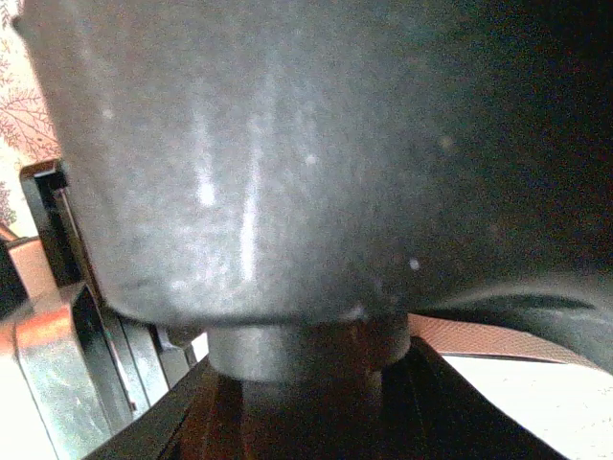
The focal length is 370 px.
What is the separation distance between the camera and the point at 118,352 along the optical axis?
0.129 metres

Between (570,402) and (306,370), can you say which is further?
(570,402)

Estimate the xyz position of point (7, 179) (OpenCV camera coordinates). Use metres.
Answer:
(-0.274, -0.049, 0.336)

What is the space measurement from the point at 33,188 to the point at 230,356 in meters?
0.101

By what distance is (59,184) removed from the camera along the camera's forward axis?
0.420 feet

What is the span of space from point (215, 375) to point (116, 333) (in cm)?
7.3

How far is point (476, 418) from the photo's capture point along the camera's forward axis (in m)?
0.062

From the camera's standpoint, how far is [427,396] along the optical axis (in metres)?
0.070

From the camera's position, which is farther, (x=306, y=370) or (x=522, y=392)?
(x=522, y=392)

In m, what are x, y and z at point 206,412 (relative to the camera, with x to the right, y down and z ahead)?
(-0.018, 0.032, 0.066)

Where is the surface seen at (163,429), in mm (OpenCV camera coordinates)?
(-24, 32, 60)

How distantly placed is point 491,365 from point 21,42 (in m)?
0.448

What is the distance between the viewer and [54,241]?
4.96 inches

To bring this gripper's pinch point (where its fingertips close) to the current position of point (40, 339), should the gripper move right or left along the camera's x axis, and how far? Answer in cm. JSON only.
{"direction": "left", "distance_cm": 5.8}

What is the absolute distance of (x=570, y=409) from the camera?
254mm

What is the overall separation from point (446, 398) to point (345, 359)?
1.9cm

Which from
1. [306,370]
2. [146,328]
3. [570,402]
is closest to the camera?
[306,370]

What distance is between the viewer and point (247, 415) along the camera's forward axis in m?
0.070

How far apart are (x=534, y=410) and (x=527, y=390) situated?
16 mm

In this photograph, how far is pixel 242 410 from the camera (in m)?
0.070

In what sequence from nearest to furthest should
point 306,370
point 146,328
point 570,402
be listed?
point 306,370 → point 146,328 → point 570,402

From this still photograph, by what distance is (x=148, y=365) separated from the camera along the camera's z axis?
13.2cm

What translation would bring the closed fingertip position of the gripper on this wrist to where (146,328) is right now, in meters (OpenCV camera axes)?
(-0.059, 0.001, 0.036)

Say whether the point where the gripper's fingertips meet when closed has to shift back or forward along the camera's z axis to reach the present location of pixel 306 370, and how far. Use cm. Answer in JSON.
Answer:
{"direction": "back", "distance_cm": 3.0}

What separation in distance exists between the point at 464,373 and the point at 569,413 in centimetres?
7.2

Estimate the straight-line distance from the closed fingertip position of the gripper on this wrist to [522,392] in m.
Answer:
0.235
